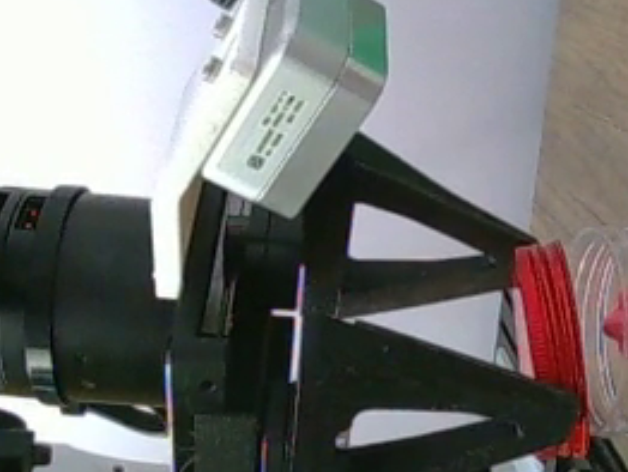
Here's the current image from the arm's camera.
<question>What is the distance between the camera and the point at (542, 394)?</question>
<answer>I'd estimate 23.1 centimetres.</answer>
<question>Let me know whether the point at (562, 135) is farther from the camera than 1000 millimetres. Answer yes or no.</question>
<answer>no</answer>
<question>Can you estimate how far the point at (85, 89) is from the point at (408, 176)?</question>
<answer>It comes to 53.2 centimetres.</answer>
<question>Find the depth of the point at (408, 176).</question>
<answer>Estimated at 27.7 centimetres.</answer>
